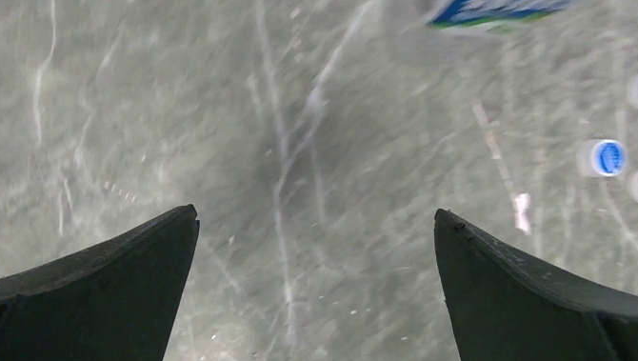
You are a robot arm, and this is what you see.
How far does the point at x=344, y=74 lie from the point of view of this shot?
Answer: ~28.2 cm
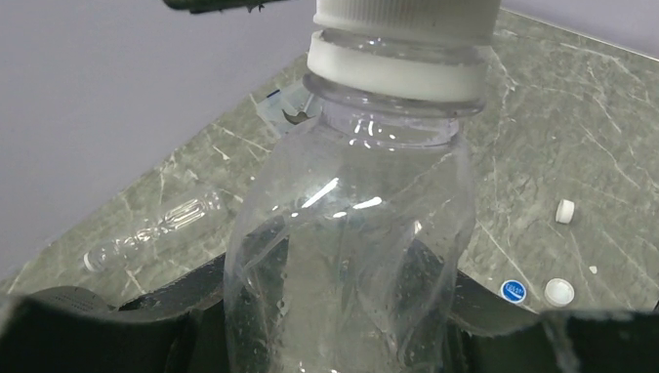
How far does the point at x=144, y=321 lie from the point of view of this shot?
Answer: ~6.3 cm
